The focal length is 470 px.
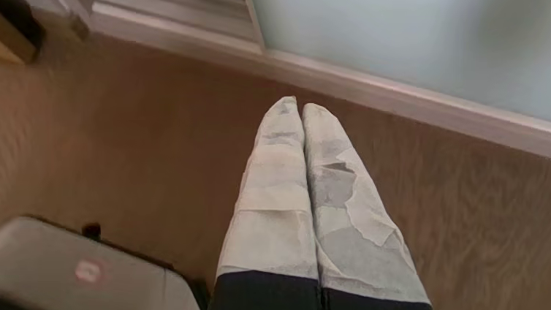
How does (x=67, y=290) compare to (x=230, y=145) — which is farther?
(x=230, y=145)

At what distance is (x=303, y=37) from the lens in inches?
30.59

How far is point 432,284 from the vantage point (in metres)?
0.758

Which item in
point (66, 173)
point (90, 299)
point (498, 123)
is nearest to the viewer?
point (90, 299)

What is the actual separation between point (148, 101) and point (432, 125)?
1.774 ft

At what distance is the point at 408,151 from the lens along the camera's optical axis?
2.736 feet

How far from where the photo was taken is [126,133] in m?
0.910

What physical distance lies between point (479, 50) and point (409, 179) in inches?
10.10

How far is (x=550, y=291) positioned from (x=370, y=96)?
16.35 inches

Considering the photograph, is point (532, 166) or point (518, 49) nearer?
point (518, 49)

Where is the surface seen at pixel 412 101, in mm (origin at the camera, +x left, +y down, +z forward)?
(-233, -92, 812)

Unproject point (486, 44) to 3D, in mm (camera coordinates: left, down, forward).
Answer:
(-278, -147, 628)

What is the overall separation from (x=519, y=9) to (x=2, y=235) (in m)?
0.703

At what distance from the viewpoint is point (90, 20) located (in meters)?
0.964

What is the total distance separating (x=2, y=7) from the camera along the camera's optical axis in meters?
0.931

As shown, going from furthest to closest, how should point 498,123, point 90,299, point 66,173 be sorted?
point 66,173, point 498,123, point 90,299

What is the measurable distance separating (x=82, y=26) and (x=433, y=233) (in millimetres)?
804

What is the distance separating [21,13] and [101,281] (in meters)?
0.687

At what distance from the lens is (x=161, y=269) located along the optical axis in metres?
0.559

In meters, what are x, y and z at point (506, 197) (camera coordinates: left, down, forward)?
(-0.380, 0.069, 0.789)

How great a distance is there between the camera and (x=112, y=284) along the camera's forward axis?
555 mm

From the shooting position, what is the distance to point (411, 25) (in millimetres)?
648

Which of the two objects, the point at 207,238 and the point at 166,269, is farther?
the point at 207,238
